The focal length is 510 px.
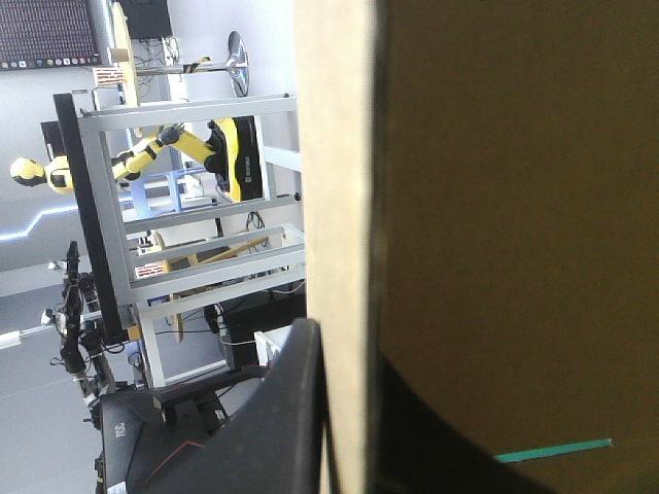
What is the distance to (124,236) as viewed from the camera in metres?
1.753

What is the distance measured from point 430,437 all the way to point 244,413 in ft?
0.093

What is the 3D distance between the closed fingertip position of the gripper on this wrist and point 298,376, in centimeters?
3.2

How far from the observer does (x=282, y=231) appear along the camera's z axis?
3.397 metres

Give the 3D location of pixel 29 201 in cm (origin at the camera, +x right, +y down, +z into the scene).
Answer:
(-303.3, -21.0, 526.5)

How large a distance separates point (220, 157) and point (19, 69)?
2937 mm

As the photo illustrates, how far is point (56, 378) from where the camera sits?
161.73 inches

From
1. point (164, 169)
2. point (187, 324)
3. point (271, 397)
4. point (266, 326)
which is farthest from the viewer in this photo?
point (164, 169)

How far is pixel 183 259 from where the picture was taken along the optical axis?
322.6 centimetres

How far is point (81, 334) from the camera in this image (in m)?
1.874

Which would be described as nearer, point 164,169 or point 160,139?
point 160,139

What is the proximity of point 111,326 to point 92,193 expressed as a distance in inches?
17.61

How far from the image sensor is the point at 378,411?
0.078m

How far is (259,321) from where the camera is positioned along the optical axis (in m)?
2.513

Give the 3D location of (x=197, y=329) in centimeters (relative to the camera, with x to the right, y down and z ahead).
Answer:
(-84.0, 70.8, 333.6)

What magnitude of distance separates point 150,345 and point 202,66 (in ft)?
10.565

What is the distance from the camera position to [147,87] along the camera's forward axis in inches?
199.47

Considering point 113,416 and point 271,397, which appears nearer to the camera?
point 271,397

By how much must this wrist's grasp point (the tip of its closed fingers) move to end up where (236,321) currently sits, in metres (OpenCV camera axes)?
(-0.432, 0.450, 2.328)

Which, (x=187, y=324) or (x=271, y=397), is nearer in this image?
(x=271, y=397)

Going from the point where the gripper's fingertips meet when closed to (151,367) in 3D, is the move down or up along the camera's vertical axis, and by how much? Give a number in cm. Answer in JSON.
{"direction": "down", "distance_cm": 51.2}

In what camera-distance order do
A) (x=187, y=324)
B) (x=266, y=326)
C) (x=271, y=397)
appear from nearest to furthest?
(x=271, y=397) < (x=266, y=326) < (x=187, y=324)

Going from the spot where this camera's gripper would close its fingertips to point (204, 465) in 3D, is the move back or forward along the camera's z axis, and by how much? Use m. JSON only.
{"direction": "back", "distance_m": 0.055}

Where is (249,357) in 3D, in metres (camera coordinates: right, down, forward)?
(-0.375, 0.671, 2.514)

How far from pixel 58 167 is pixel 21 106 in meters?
2.307

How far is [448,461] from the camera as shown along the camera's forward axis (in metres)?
0.064

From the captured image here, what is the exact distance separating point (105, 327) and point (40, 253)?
4333mm
